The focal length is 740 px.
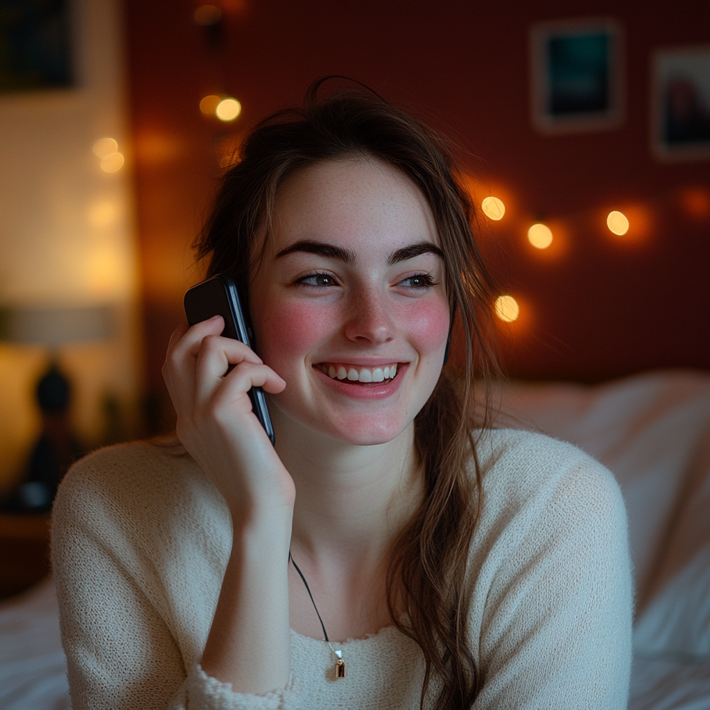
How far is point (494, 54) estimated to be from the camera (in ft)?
8.77

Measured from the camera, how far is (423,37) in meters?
2.78

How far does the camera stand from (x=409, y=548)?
1146 millimetres

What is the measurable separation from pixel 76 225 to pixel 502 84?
75.7 inches

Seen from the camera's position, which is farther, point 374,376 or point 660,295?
point 660,295

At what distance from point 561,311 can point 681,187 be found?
0.57 metres

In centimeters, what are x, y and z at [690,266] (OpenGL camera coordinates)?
(113, 30, -249)

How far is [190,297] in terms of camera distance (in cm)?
112

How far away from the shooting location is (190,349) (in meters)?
1.04

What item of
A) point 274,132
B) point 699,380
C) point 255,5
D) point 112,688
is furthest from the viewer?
point 255,5

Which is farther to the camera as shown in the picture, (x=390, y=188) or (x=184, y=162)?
(x=184, y=162)

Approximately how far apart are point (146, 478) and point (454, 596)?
508mm

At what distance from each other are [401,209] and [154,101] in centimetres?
255

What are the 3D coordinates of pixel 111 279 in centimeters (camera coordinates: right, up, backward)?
(-110, 34, -336)

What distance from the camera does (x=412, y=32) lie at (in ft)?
9.14

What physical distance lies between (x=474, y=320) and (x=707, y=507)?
3.06 ft

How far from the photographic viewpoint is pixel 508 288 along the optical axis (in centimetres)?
253

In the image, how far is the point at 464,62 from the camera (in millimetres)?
2723

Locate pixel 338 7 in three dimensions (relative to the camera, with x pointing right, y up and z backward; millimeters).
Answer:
(-63, 1354, -2879)

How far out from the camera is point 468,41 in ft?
8.89

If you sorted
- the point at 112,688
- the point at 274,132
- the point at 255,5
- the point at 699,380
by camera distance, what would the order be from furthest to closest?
the point at 255,5 > the point at 699,380 > the point at 274,132 > the point at 112,688

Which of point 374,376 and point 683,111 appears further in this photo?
point 683,111

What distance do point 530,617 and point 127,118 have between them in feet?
9.85
